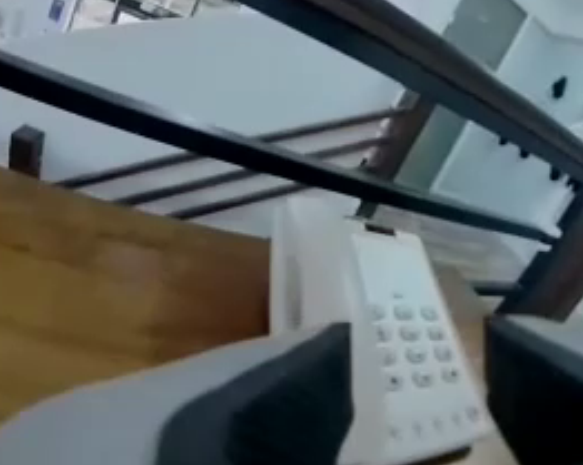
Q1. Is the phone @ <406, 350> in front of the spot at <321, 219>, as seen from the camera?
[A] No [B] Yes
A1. B

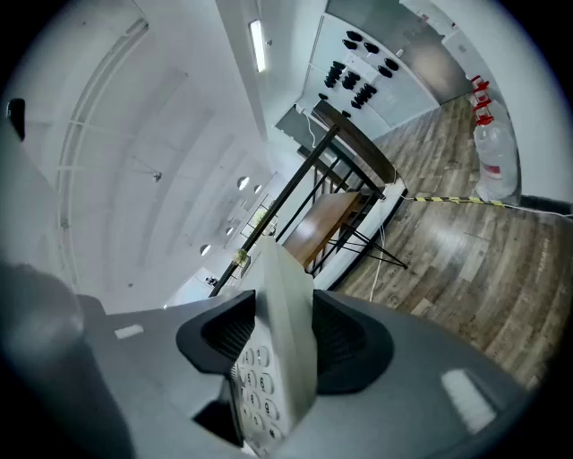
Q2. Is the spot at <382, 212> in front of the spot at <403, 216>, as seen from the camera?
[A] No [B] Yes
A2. A

